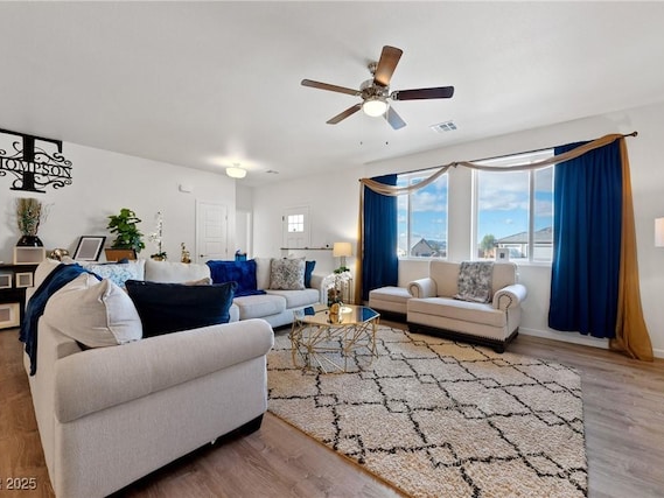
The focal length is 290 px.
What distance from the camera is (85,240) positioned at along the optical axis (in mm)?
4681

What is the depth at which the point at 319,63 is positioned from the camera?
2400 millimetres

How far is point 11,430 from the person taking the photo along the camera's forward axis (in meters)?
1.82

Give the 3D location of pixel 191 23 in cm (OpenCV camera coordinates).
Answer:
(-97, -157, 206)

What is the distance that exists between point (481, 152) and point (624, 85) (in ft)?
5.17

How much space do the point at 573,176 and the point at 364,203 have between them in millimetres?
3020

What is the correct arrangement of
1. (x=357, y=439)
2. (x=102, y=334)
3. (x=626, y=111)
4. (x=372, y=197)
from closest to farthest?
(x=102, y=334) → (x=357, y=439) → (x=626, y=111) → (x=372, y=197)

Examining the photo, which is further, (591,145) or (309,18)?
(591,145)

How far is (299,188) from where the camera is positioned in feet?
21.6

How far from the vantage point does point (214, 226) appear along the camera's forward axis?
634cm

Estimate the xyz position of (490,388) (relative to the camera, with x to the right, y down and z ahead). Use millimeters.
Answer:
(1264, 1110, 2240)

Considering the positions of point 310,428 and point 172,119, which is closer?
point 310,428

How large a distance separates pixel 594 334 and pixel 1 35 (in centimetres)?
600

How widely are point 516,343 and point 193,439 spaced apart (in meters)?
3.43

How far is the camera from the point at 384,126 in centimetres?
366

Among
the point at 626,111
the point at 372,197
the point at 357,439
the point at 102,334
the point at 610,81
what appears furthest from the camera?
the point at 372,197

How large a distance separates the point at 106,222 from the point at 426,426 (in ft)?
18.2

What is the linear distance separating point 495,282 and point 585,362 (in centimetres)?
114

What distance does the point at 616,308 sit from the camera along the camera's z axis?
3017mm

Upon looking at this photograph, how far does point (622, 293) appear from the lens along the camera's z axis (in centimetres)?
298

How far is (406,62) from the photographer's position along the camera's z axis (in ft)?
7.69

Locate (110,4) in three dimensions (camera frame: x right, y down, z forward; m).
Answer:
(-1.41, -1.56, 1.91)
